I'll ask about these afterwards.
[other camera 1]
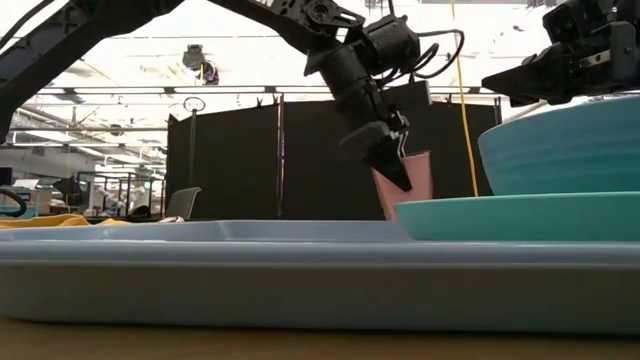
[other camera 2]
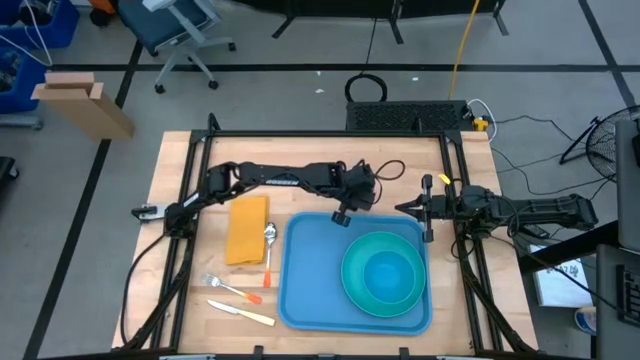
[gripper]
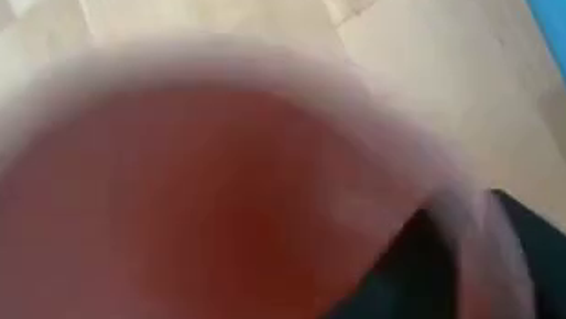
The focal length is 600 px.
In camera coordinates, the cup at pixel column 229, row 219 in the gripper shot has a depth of 6 inches.
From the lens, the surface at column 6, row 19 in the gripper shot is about 9 inches away.
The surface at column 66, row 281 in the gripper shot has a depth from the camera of 5 inches.
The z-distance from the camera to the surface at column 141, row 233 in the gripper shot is 5 inches.
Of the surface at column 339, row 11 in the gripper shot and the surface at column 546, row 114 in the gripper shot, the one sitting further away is the surface at column 339, row 11 in the gripper shot.
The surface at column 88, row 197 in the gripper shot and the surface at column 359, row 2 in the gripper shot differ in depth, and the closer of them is the surface at column 88, row 197 in the gripper shot.
